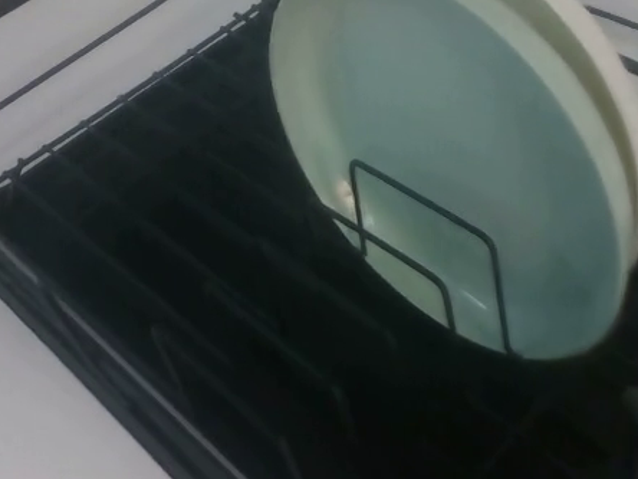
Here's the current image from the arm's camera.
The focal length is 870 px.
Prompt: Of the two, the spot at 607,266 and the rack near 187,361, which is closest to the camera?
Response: the spot at 607,266

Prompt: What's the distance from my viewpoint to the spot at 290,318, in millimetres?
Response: 447 millimetres

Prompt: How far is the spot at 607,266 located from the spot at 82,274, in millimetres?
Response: 288 millimetres

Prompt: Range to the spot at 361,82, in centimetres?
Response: 38.7 centimetres

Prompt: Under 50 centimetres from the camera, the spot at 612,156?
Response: yes

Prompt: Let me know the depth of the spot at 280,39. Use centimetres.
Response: 38.7 centimetres

